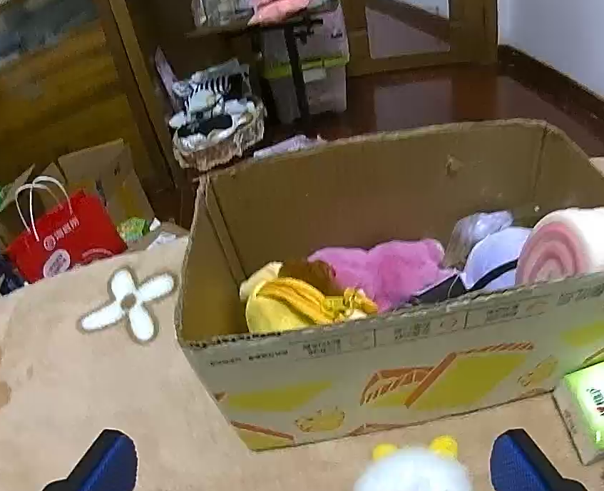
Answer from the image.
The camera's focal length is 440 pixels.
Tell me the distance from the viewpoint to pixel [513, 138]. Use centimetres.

~27.7 centimetres

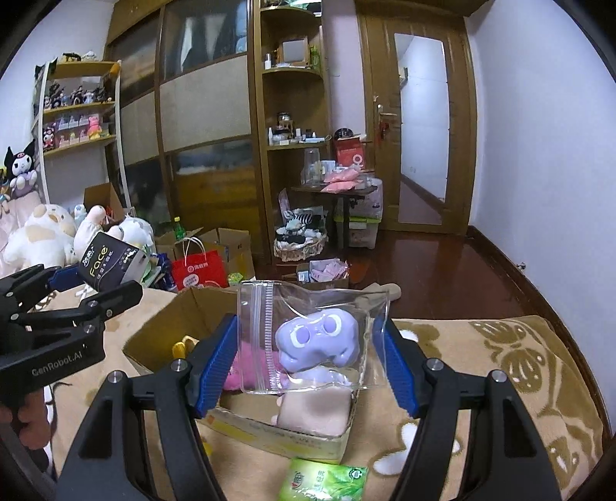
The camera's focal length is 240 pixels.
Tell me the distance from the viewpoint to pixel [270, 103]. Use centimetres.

~109.3 centimetres

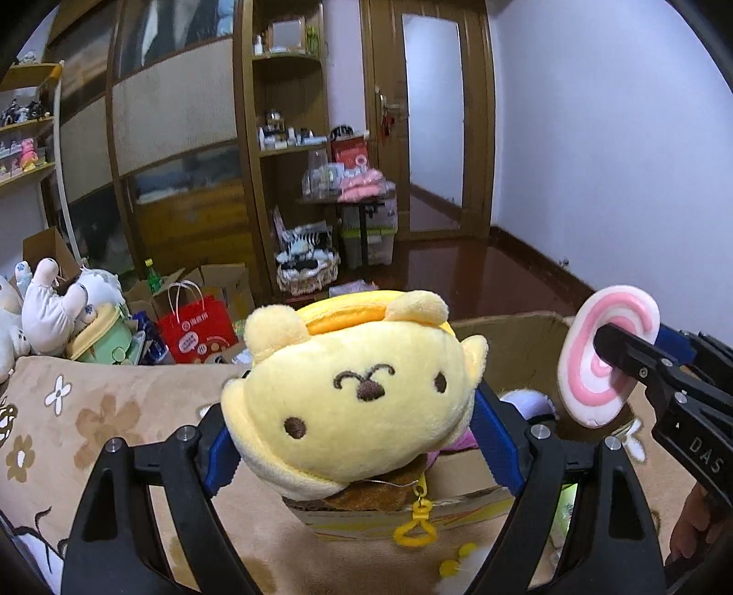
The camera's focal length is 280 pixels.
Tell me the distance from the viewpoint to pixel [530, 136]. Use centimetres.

~131.6 centimetres

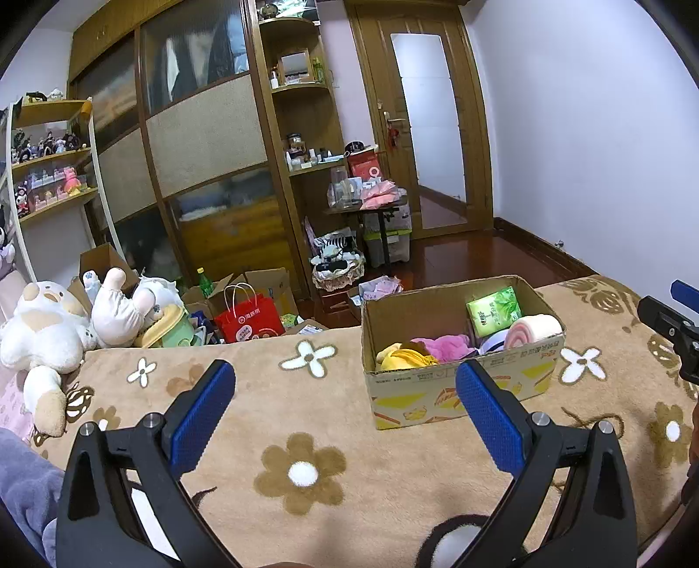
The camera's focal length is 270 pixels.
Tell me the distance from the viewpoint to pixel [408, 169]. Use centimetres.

~177.1 centimetres

